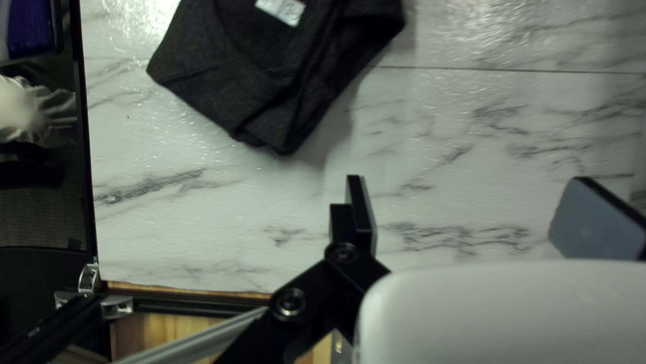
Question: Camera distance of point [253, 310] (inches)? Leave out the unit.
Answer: 16.2

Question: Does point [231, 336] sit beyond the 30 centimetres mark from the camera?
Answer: Yep

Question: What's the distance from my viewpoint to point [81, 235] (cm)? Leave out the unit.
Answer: 126.2

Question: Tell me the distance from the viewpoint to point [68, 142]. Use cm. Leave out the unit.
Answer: 85.4

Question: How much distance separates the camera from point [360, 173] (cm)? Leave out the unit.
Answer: 40.1

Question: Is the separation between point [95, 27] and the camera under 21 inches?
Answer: Yep

